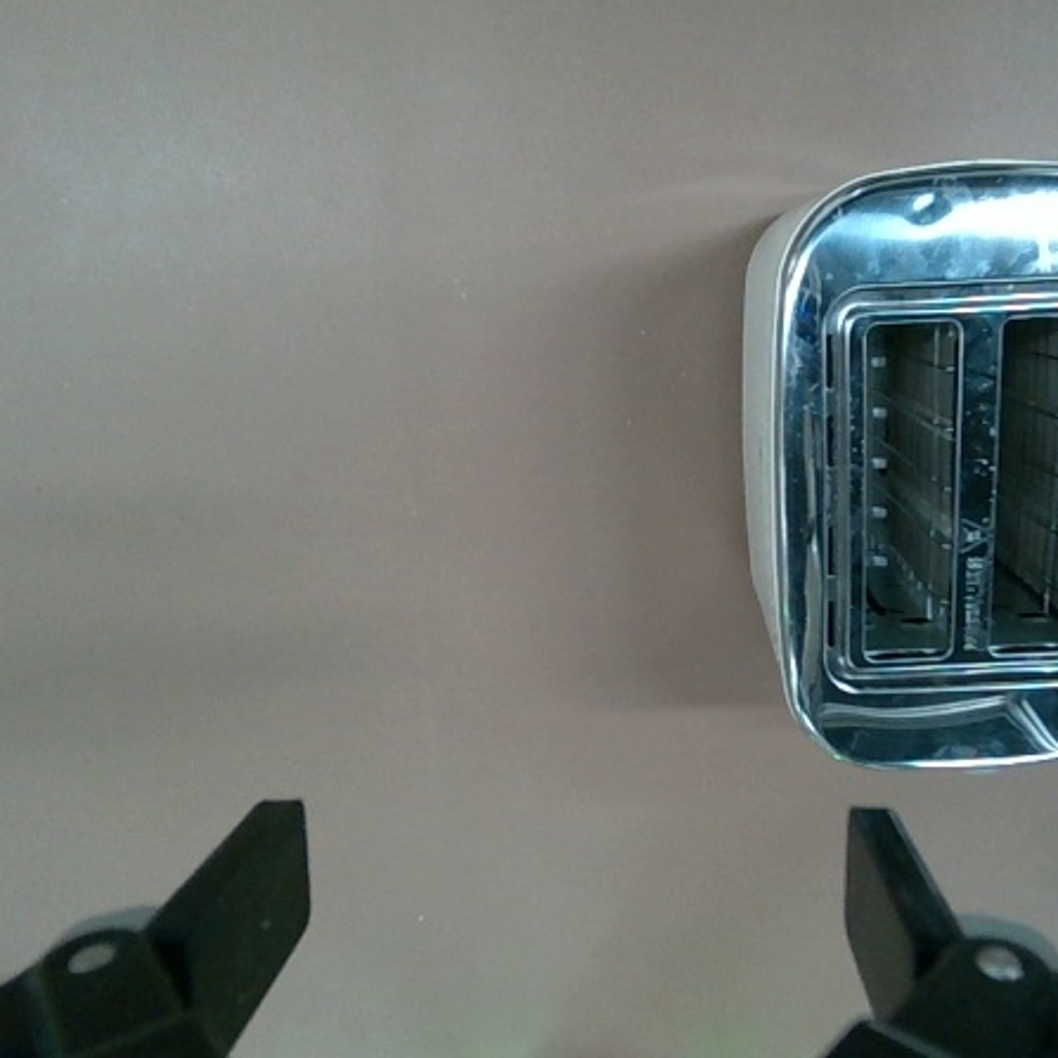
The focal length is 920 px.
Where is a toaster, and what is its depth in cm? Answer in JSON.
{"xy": [971, 467], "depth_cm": 36.1}
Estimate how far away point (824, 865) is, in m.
0.609
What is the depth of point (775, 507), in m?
0.378
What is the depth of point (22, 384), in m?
0.542
